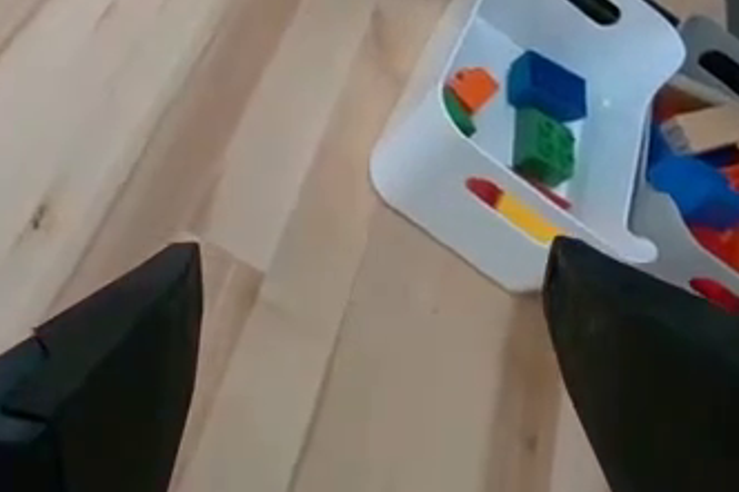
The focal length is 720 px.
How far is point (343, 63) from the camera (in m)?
0.431
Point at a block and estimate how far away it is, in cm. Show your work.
Position in the image: (544, 83)
Opposite edges: (508, 71), (586, 110)
Span in pixels = √((586 - 508)² + (110 - 71)²) = 87 px
Physical span ≈ 5.6 cm
Distance = focal length · physical span / span in pixels = 720 · 5.6 / 87 = 46.3 cm
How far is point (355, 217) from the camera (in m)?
0.385
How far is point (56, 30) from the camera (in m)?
0.355
